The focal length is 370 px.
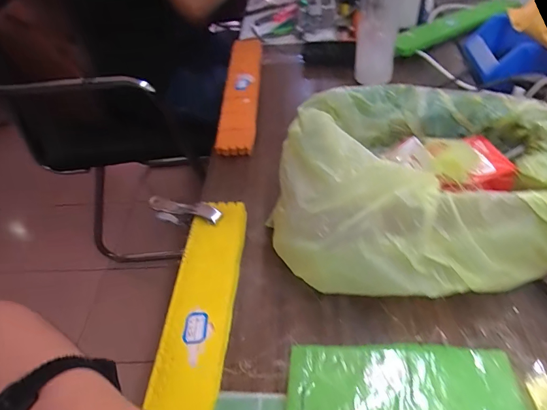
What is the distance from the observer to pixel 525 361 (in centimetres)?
30.1

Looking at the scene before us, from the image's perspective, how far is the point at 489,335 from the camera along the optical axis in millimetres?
323

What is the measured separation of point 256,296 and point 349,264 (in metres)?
0.111

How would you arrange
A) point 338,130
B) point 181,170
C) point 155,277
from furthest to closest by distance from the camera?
point 181,170, point 155,277, point 338,130

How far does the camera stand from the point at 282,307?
363 millimetres

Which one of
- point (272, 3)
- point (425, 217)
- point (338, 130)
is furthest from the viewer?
point (272, 3)

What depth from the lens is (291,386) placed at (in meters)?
0.305

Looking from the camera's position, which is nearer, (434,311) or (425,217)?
(425,217)

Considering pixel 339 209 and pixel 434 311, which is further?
pixel 434 311

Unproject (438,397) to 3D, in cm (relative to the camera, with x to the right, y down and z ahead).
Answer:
(12.9, 15.0, 28.3)

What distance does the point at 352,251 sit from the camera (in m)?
0.308

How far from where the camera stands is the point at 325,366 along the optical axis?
1.000 ft

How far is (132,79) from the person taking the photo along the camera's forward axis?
0.815m

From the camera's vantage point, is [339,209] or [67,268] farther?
[67,268]

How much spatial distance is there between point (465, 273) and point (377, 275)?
72 millimetres

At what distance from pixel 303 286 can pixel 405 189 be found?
0.141 meters

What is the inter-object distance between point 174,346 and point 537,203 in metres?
0.327

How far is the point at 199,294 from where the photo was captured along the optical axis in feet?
1.199

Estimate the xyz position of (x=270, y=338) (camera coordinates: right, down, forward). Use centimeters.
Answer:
(-0.3, 12.2, 34.3)

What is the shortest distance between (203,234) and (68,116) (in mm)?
672

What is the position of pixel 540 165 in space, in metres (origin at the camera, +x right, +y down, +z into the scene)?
(0.234, -0.035, 0.312)

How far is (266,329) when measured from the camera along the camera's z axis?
13.82 inches

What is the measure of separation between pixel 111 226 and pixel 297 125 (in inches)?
51.60
